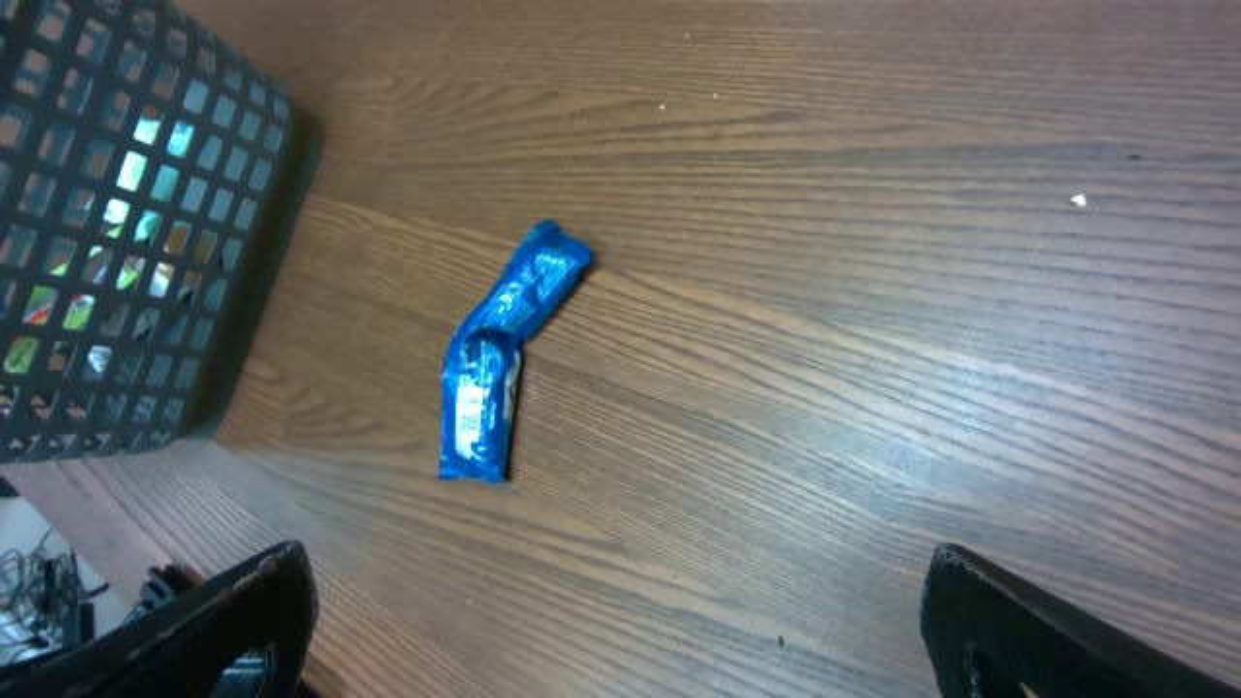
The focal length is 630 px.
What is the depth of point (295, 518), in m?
0.519
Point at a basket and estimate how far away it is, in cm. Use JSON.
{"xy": [161, 146], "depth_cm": 46.7}
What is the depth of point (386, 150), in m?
0.553
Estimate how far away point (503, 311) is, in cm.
41.7
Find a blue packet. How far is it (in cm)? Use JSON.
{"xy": [549, 260], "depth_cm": 41.5}
